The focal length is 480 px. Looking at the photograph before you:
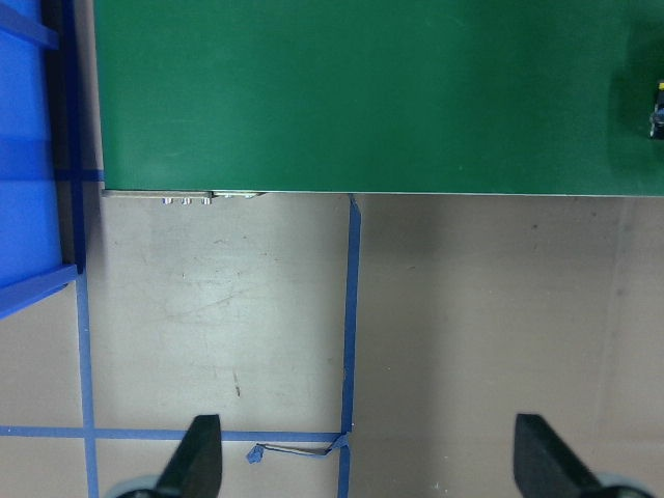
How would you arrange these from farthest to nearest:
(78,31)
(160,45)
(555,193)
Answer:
(78,31), (555,193), (160,45)

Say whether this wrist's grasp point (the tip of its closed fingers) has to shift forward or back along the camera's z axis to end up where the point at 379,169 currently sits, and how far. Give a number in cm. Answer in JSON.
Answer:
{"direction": "forward", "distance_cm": 18.6}

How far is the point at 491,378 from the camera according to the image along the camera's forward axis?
1.480 feet

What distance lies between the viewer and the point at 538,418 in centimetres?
14.0

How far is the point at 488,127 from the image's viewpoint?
0.344 m

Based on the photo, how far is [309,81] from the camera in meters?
0.337

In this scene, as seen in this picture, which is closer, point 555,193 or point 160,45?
point 160,45

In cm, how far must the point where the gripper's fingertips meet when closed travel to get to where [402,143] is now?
23.1

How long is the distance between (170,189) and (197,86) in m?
0.074

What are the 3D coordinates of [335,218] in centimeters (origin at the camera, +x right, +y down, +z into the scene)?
(0.1, -2.9, 42.3)

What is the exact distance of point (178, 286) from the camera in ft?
1.409

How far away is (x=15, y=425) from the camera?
44.6 cm

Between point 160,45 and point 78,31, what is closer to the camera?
point 160,45

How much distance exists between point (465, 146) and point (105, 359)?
0.361 meters

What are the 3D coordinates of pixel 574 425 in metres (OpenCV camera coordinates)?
(0.230, 0.168, 0.461)

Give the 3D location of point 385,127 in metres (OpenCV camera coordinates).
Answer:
(0.036, -0.088, 0.342)

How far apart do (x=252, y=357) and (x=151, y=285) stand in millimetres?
111

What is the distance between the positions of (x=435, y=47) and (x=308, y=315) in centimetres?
24.4

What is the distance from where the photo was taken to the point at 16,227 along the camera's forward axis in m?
0.353

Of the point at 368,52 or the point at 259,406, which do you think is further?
the point at 259,406

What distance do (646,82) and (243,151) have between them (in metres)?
0.294

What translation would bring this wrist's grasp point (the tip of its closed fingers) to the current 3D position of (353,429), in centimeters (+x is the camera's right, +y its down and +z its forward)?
(0.5, 11.1, 29.5)

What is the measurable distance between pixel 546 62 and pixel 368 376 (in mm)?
296

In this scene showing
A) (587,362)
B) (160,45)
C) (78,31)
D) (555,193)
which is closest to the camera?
(160,45)

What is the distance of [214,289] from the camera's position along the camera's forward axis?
431 mm

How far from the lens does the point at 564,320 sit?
1.455ft

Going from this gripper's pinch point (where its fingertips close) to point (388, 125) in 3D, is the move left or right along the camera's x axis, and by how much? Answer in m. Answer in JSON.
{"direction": "right", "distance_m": 0.026}
